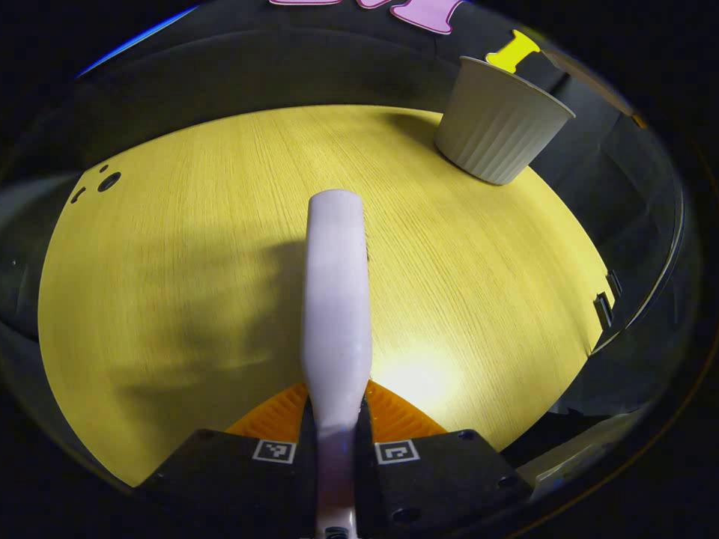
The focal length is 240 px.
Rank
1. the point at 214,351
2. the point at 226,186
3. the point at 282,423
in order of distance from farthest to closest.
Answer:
the point at 226,186
the point at 214,351
the point at 282,423

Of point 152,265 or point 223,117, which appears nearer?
point 152,265

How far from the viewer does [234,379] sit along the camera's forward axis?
6.00 inches

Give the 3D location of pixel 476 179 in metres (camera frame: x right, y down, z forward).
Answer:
(0.195, -0.167, 0.334)

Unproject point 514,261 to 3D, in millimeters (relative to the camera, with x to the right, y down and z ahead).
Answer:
(206, -13, 269)

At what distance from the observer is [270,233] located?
211 mm

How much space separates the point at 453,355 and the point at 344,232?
0.16 m

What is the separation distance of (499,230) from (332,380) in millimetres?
310

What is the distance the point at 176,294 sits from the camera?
6.63 inches

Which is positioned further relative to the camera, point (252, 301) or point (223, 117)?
point (223, 117)

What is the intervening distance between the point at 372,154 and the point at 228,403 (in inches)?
14.04

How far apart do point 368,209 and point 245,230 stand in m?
0.13

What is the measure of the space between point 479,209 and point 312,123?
0.29 m

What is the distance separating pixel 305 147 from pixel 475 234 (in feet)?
0.82

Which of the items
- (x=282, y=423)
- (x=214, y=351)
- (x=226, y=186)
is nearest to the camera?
(x=282, y=423)

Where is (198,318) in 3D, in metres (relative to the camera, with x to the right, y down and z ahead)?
(-0.136, 0.047, 0.166)

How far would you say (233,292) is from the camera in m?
0.18

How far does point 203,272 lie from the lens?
0.591 ft

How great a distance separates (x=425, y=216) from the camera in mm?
258

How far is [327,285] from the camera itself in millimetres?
106

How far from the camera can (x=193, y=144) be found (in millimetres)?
256

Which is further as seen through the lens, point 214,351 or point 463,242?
point 463,242

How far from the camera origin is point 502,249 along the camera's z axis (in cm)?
27.1
